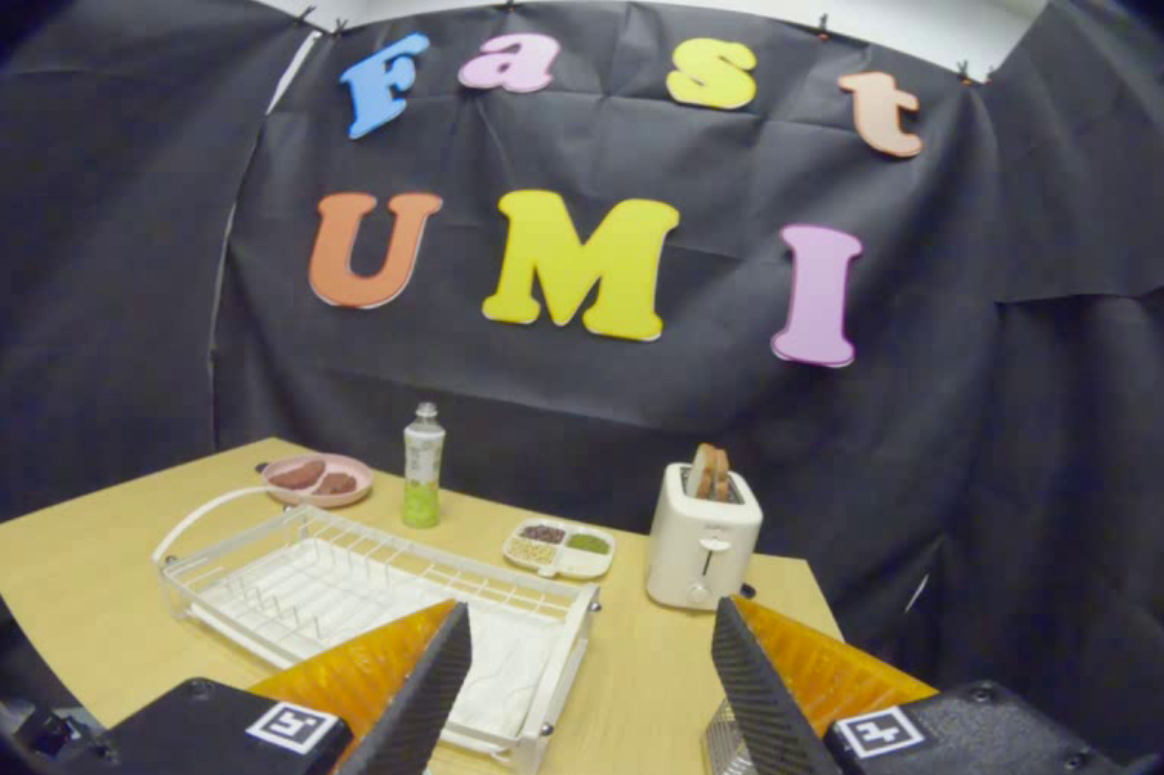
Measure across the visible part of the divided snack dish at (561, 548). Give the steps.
True size ≈ 15.6 cm
Opposite edges: (508, 539), (611, 561)
Size in pixels = √((611 - 508)² + (561 - 539)²) = 105 px
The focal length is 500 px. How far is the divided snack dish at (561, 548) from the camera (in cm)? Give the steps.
Depth = focal length × true size / size in pixels = 500 × 15.6 / 105 = 74.3 cm
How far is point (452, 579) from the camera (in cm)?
57.2
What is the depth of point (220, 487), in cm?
65.4
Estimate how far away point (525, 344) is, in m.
0.901
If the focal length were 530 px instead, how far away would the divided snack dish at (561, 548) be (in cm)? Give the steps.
Depth = focal length × true size / size in pixels = 530 × 15.6 / 105 = 78.7 cm
